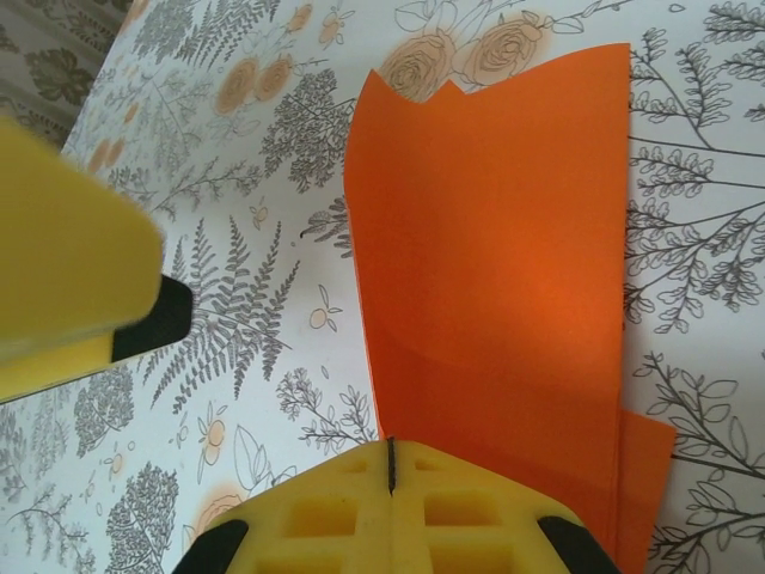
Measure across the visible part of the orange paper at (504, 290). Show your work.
True size ≈ 7.9 cm
Edge pixels: (358, 287), (620, 293)
Size in pixels = sqrt((620 - 358)^2 + (293 - 287)^2) = 262 px
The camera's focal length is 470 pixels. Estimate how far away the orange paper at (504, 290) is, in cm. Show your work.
Distance = focal length * true size / size in pixels = 470 * 7.9 / 262 = 14.2 cm
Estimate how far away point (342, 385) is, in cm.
15.8
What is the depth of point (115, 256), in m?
0.061
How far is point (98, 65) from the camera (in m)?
0.599
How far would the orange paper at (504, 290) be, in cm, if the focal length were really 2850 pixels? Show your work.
Distance = focal length * true size / size in pixels = 2850 * 7.9 / 262 = 85.9 cm
